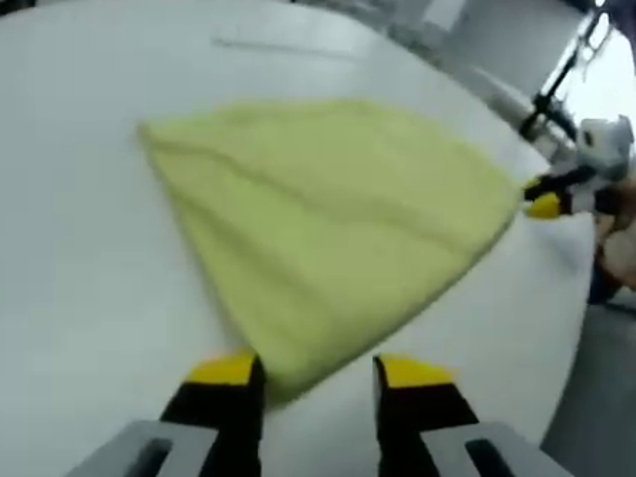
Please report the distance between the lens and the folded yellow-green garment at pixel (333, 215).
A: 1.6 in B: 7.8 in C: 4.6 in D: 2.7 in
B
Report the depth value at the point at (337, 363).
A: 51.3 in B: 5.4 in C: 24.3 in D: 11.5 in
B
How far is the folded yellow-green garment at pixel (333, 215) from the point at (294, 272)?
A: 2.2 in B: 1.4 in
A
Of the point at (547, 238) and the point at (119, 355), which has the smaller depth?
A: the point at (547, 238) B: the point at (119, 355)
B
